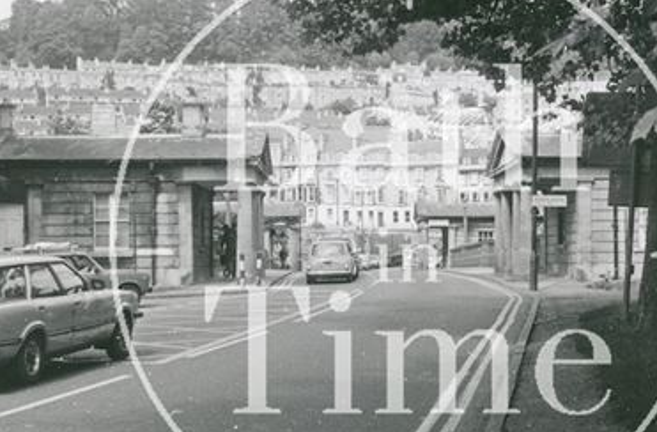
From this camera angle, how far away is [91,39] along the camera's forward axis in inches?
3209

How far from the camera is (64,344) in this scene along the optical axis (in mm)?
13410

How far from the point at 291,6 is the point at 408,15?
2101mm

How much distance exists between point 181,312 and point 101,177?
1637 cm

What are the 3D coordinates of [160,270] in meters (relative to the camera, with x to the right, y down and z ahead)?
(-6.35, 2.07, 39.12)

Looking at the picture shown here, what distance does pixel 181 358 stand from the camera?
48.7 feet

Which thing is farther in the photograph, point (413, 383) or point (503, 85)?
point (503, 85)

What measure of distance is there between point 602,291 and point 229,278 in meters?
20.0

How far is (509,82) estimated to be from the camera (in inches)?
897

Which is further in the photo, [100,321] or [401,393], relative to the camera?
[100,321]

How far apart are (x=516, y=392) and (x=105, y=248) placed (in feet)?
101

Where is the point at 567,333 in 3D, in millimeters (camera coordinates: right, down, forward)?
(3970, 1952, 16595)

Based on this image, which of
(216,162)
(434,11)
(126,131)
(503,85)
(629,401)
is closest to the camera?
(629,401)

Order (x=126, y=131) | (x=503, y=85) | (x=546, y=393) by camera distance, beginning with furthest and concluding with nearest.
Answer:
(x=126, y=131) > (x=503, y=85) > (x=546, y=393)

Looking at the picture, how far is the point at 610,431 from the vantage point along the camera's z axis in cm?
828

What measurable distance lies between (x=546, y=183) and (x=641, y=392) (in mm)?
32763

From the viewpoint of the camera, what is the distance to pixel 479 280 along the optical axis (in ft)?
132

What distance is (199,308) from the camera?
87.2 ft

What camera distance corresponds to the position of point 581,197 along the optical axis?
126 ft

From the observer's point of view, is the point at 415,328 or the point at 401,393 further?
the point at 415,328

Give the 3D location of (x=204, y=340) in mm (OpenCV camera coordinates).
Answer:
(-2124, 2151, 17607)

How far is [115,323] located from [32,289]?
2084 mm

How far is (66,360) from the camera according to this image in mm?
15540
